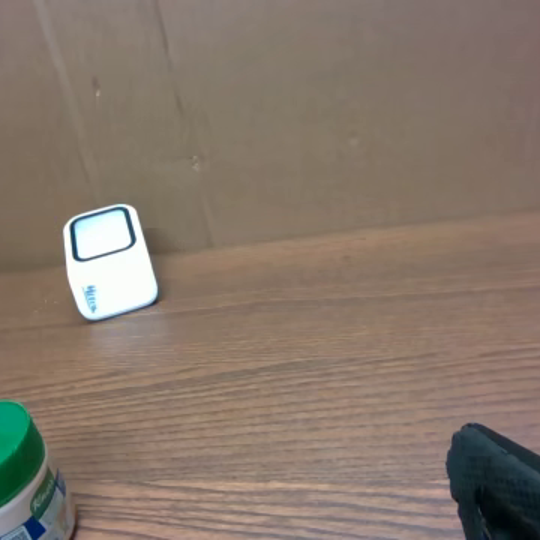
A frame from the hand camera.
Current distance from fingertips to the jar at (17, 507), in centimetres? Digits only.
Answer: 21.3
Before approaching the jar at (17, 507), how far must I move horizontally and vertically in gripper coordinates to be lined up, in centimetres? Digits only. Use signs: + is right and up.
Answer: -10.7, -15.0
